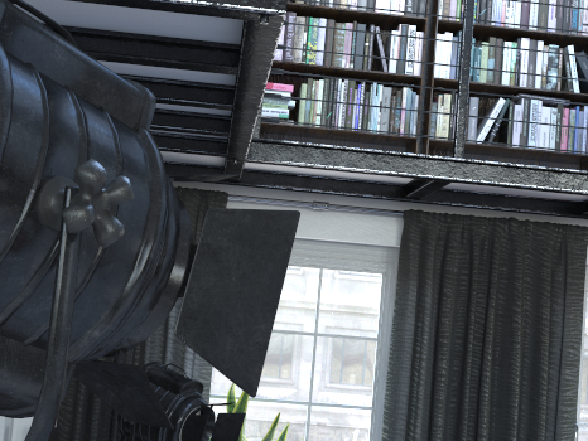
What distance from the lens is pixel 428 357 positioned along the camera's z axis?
5382mm

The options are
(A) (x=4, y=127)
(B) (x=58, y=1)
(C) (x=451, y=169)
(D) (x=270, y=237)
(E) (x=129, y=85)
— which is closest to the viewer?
(A) (x=4, y=127)

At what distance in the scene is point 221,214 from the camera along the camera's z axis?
119cm

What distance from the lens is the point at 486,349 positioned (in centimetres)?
538

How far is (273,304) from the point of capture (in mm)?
1219

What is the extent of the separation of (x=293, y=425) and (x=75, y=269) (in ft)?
15.4

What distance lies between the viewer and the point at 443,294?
17.7 ft

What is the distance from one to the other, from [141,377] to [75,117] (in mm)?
298

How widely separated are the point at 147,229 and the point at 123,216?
0.11ft

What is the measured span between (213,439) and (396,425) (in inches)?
42.0

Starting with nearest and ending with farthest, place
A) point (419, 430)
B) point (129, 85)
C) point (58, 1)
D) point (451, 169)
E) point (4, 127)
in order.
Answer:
point (4, 127) < point (129, 85) < point (58, 1) < point (451, 169) < point (419, 430)

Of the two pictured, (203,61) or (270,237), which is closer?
(270,237)

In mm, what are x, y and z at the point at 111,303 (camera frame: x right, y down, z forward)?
(-172, 78, 1062)

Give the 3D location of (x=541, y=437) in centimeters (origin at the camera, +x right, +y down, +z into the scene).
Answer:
(119, 105, 535)

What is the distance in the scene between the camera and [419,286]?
213 inches

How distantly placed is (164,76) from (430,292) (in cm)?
237

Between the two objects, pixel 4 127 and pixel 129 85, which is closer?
pixel 4 127

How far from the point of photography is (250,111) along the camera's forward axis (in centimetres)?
345

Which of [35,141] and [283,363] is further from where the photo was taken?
[283,363]

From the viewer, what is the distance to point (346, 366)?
559 cm

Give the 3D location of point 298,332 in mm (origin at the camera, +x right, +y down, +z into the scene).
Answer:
(23, 555, 5570)

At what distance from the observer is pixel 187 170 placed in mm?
5411

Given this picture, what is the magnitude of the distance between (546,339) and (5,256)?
15.4 ft
